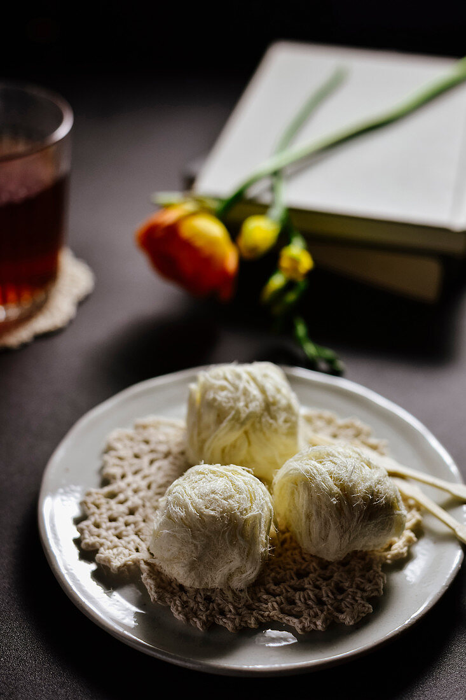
Prompt: check: width of the crocheted doily at x=279, y=576 < 50 millimeters?
A) No
B) Yes
Response: A

Prompt: How much is the width of the orange tulip?
A) 50 millimeters
B) 80 millimeters
C) 129 millimeters
D) 207 millimeters
Response: A

Prompt: is the yellow flower bud at x=257, y=236 thinner than 10 millimeters across
A) No
B) Yes
Response: A

